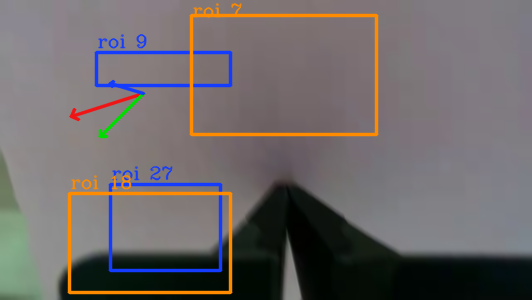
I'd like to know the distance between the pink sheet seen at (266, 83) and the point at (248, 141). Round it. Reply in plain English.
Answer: The straight-line distance between the pink sheet seen at (266, 83) and the point at (248, 141) is 2 centimetres.
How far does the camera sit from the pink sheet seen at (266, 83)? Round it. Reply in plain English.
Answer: From where the picture was taken, the pink sheet seen at (266, 83) is about 10 centimetres away.
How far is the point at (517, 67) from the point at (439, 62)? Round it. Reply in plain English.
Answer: Taking depth into account, the point at (517, 67) and the point at (439, 62) are 3 centimetres apart.
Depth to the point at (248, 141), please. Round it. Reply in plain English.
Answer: The range from the camera to the point at (248, 141) is 10 centimetres.
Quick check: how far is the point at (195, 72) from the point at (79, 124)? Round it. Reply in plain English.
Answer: Between the point at (195, 72) and the point at (79, 124), the distance is 5 centimetres.
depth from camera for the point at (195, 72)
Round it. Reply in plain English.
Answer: The camera is separated from the point at (195, 72) by 9 centimetres.
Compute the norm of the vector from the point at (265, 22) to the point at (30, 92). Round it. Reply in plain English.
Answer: The distance from the point at (265, 22) to the point at (30, 92) is 9 centimetres.
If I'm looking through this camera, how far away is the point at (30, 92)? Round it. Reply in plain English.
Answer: The point at (30, 92) is at a depth of 10 centimetres.
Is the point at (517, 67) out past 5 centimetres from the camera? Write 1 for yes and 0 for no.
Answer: 1
